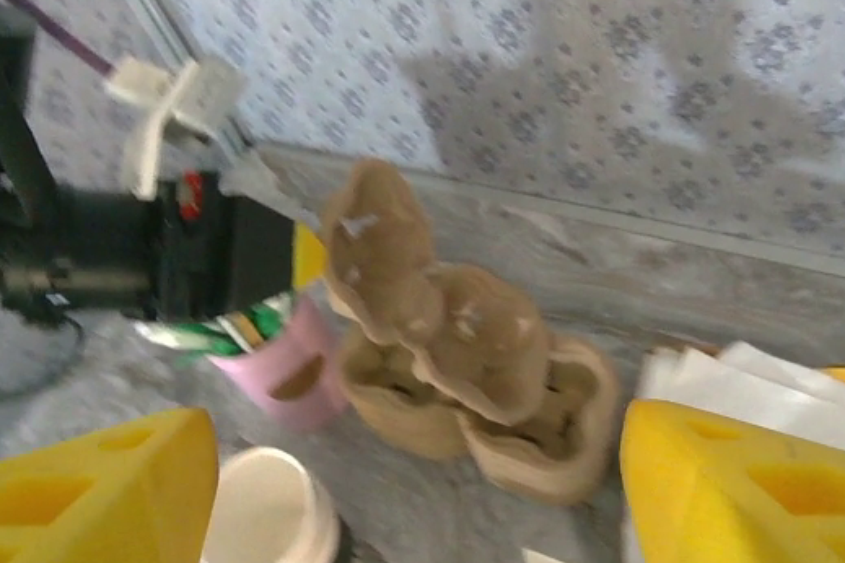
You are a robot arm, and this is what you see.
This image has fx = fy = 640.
- fingertips to the brown pulp cup carrier seen at 411,275 under 10 centimeters?
- nope
